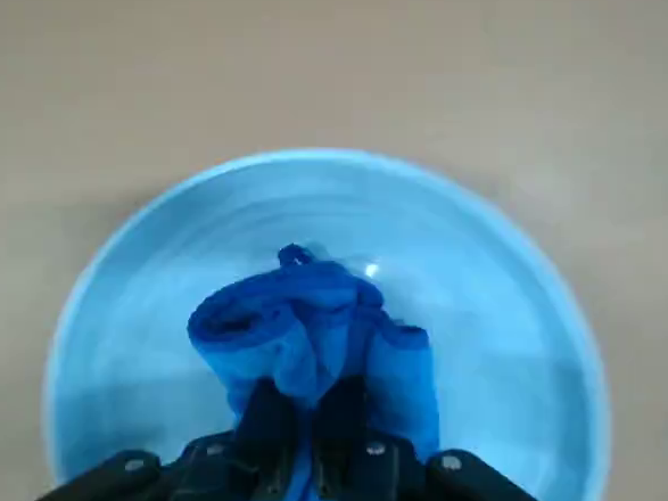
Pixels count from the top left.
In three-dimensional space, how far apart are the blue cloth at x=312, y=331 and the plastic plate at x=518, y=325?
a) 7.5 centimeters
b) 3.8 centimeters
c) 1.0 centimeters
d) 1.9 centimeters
a
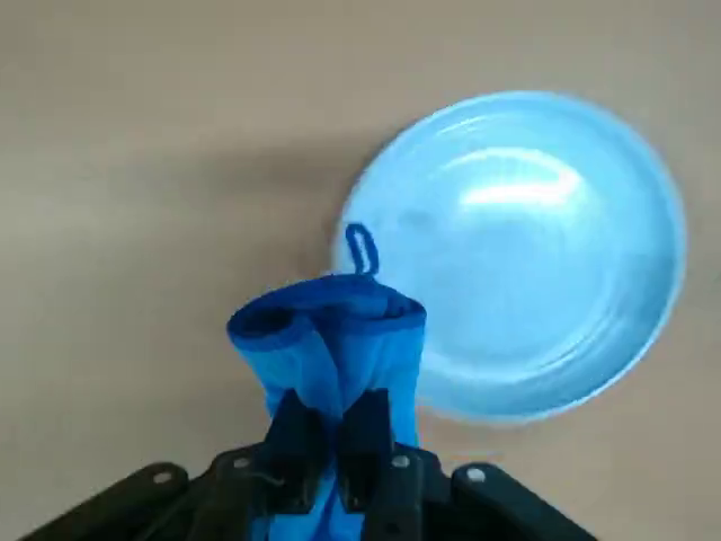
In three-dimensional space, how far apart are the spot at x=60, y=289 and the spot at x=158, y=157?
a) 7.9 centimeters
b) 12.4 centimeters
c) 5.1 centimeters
b
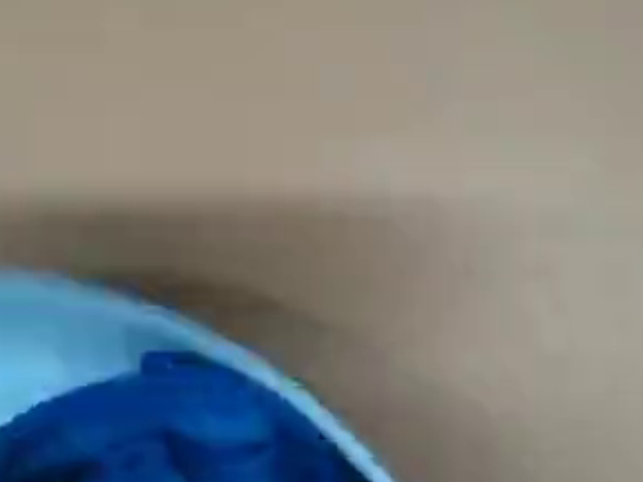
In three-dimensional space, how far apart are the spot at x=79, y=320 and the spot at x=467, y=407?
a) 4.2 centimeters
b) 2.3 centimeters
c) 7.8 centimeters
c
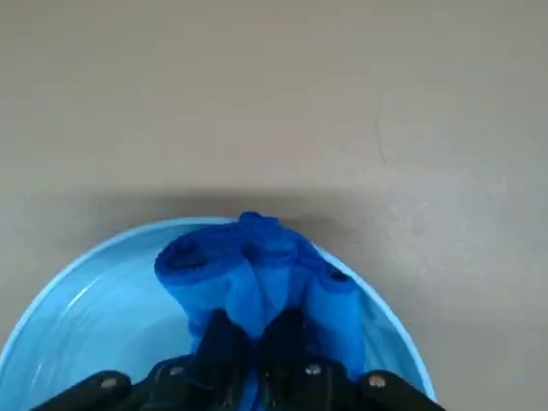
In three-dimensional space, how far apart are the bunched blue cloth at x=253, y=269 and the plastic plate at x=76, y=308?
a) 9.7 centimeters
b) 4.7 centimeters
a
